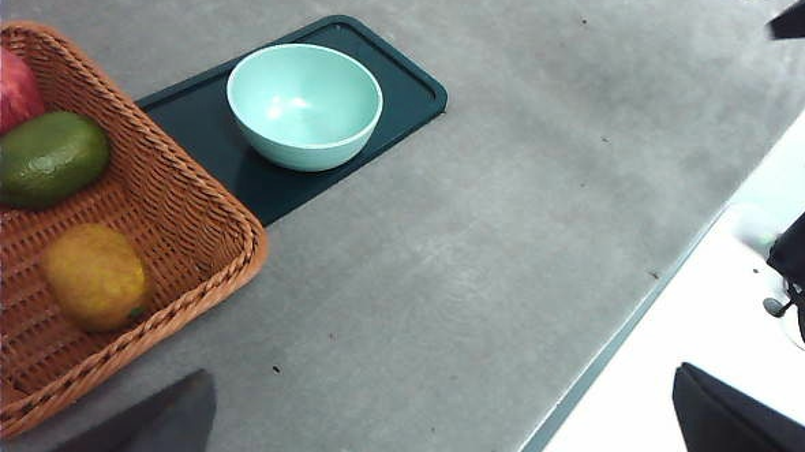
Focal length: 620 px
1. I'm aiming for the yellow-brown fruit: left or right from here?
Left
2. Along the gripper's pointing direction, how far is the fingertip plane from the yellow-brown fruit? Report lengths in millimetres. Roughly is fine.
About 233 millimeters
